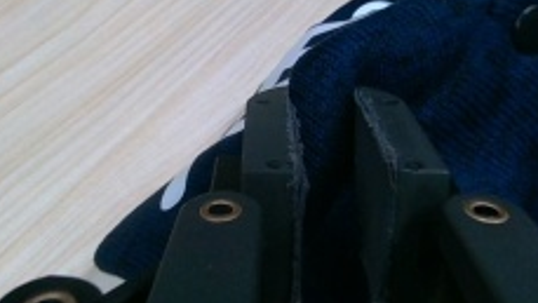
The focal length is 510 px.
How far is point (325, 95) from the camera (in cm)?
9.3
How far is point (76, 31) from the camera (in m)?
0.265
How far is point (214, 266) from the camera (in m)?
0.061
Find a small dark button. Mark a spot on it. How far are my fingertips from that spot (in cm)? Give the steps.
Where the fingertips would meet: at (320, 132), depth: about 11.4 cm
Small dark button: at (534, 22), depth: about 11.2 cm
Forward = object depth - fingertip depth = 11.2 - 11.4 = -0.2 cm
Right of the fingertips: about 4.7 cm
Down from the fingertips: about -2.4 cm
Distance = sqrt(forward^2 + right^2 + down^2) = sqrt((-0.2)^2 + 4.7^2 + (-2.4)^2) = 5.3 cm
